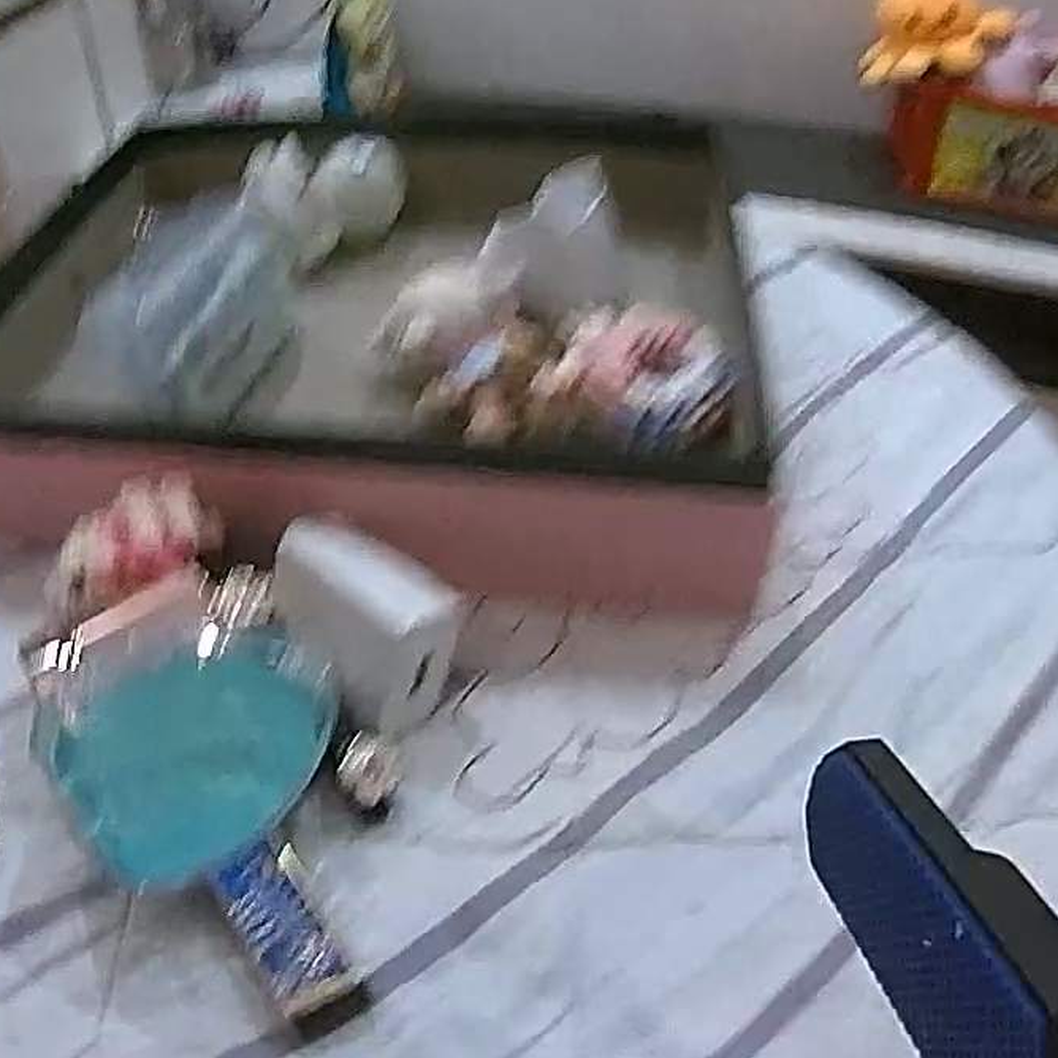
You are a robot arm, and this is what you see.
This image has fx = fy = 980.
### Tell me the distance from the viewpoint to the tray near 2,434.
Approximately 28.9 cm.

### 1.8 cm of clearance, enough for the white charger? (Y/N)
N.

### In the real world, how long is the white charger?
Approximately 5.7 cm.

